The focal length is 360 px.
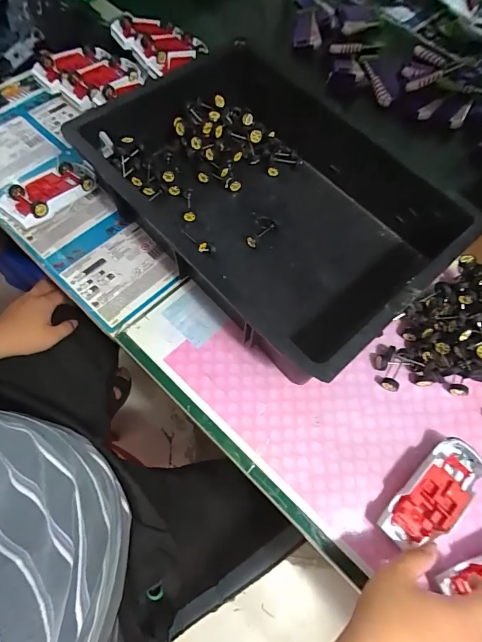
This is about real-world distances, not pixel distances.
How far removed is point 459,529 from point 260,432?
0.760 feet

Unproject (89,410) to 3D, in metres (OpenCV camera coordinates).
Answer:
(-0.238, 0.143, 0.557)

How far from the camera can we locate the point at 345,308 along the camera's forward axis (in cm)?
48.7

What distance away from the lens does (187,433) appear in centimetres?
108.2

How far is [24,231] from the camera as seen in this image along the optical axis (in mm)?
499

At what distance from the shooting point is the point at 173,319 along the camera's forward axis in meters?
0.465

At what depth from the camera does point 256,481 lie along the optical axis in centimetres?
38.7

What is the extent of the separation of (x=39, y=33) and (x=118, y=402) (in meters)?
0.851

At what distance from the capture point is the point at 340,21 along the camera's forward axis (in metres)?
0.744

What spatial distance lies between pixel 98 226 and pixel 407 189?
420mm

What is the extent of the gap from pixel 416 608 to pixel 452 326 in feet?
0.998

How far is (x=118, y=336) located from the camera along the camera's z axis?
0.450 m

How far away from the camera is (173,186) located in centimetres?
52.6

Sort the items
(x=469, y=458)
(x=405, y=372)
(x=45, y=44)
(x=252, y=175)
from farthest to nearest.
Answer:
(x=45, y=44), (x=252, y=175), (x=405, y=372), (x=469, y=458)

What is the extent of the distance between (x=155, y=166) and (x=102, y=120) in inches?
3.33

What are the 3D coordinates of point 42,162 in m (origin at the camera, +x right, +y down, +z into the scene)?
(-0.296, -0.233, 0.557)

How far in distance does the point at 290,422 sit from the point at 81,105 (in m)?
0.564

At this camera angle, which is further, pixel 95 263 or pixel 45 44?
pixel 45 44

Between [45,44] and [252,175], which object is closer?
[252,175]

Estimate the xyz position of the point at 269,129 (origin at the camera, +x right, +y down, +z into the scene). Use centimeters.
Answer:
(4.3, -29.0, 58.3)

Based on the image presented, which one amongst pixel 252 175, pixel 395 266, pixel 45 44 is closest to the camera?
pixel 395 266

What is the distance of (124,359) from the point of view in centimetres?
112.1

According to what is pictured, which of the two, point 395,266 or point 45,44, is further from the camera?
point 45,44
